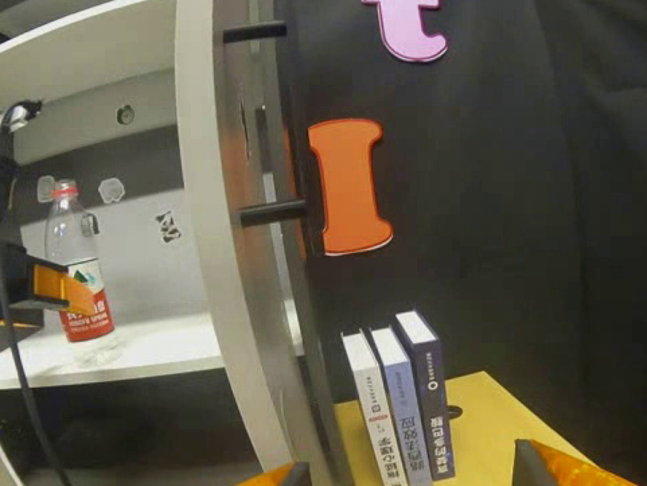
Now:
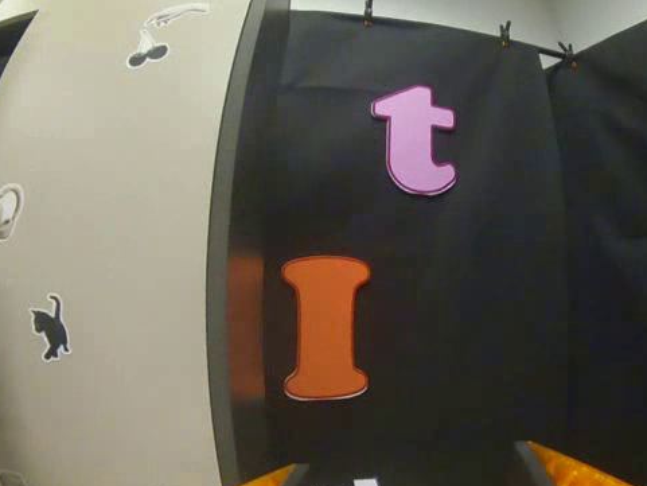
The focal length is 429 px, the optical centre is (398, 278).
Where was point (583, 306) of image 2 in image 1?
[581, 155]
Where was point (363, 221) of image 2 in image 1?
[368, 86]
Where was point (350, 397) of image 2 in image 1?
[377, 247]
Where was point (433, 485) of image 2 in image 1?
[467, 332]
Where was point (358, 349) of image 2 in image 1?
[379, 201]
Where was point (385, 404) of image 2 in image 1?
[410, 249]
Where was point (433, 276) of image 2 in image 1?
[440, 133]
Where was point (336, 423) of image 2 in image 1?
[369, 269]
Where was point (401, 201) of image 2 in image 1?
[400, 68]
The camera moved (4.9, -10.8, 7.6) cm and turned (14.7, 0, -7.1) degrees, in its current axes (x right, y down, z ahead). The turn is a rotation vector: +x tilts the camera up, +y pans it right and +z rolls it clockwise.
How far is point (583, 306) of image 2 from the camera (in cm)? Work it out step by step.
Match in image 1: (581, 155)
Lens distortion: too large to triangulate
Depth by eye ≈ 94.6 cm
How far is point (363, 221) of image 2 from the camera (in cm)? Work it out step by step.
Match in image 1: (368, 86)
Lens distortion: too large to triangulate
Depth by eye ≈ 86.9 cm
